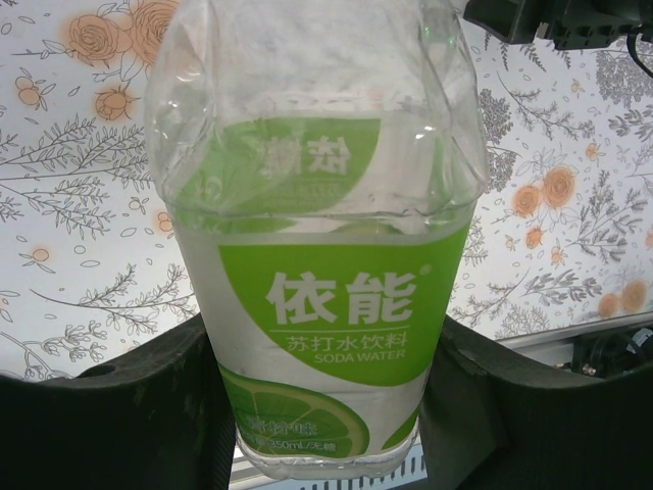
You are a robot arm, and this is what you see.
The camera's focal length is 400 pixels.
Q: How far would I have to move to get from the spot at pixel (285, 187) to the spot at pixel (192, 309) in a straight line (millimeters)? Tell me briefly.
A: Straight-line distance, the spot at pixel (285, 187) to the spot at pixel (192, 309): 253 millimeters.
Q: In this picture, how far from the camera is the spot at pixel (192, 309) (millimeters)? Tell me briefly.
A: The spot at pixel (192, 309) is at a depth of 294 millimeters.
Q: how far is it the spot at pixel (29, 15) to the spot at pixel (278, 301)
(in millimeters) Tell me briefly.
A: From the spot at pixel (29, 15) to the spot at pixel (278, 301) it is 274 millimeters.
